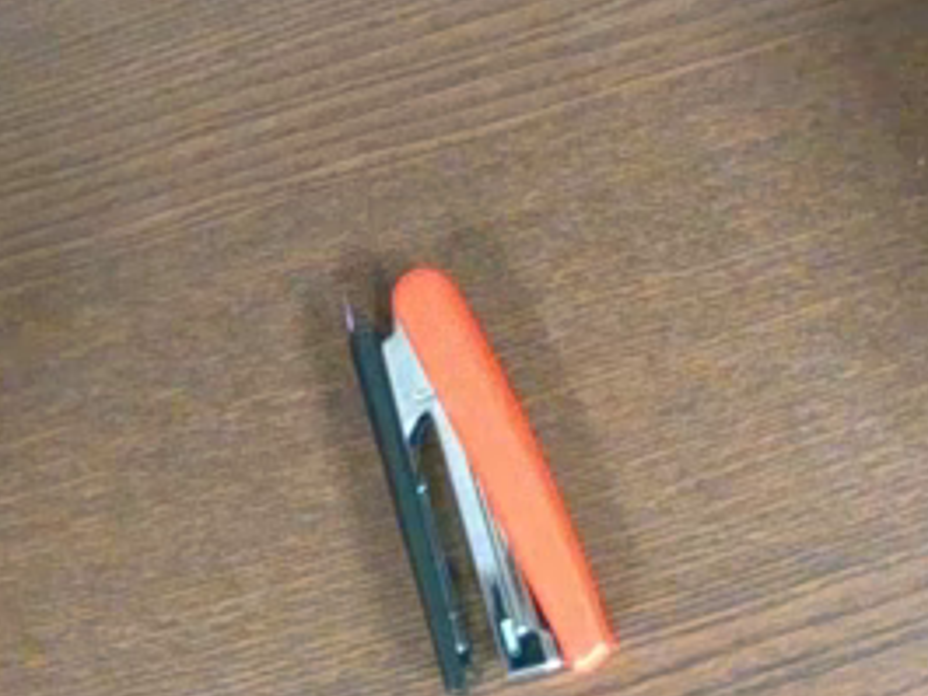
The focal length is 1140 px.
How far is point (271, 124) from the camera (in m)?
0.330
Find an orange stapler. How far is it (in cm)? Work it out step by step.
Position in the image: (432, 375)
Endpoints: (418, 270), (532, 673)
Apparent size = sqrt((532 - 418)**2 + (673 - 270)**2) = 419 px
True size ~ 10.0 cm
Distance = focal length * true size / apparent size = 1140 * 10.0 / 419 = 27.2 cm
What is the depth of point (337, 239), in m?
0.317
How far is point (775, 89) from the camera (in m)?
0.300
